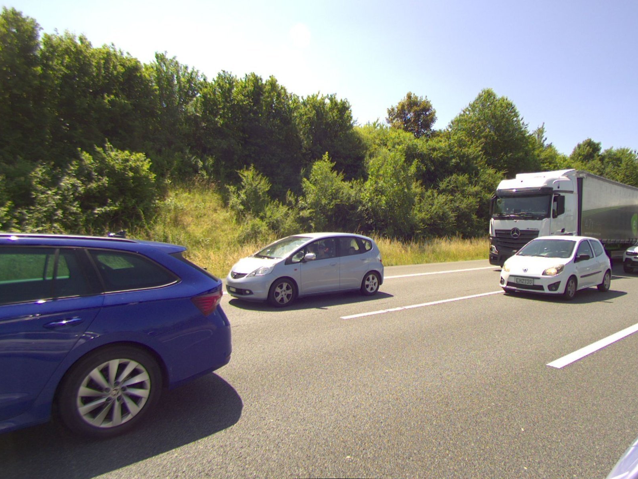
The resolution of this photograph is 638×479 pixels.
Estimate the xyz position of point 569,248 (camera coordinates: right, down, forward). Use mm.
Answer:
(7280, 268, 11186)

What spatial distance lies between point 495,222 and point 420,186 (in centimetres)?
1182

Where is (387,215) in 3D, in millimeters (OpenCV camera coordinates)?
(4138, -1359, 23557)

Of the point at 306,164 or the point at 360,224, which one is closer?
the point at 360,224

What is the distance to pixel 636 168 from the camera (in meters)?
61.3

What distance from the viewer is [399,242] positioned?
23908mm

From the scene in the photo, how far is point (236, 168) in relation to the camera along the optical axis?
25.7 metres

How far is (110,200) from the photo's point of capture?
677 inches

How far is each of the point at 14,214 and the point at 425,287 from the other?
1446cm

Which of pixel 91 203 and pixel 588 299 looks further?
pixel 91 203

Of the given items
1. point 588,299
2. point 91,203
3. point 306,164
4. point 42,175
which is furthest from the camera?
point 306,164

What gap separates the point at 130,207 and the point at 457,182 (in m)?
23.2

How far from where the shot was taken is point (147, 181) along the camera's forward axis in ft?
59.1

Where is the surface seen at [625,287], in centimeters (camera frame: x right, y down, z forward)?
(874, 131, 1089)

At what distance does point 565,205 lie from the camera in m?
14.1

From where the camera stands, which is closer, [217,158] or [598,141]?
[217,158]

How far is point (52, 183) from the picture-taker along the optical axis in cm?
1616

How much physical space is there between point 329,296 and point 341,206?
52.3ft

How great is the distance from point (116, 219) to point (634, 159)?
76.4 meters

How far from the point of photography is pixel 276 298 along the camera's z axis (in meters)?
8.01

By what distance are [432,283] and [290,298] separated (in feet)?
17.4

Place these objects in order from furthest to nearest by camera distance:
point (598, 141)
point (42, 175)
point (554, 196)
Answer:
point (598, 141), point (42, 175), point (554, 196)

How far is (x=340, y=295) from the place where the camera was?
31.0ft
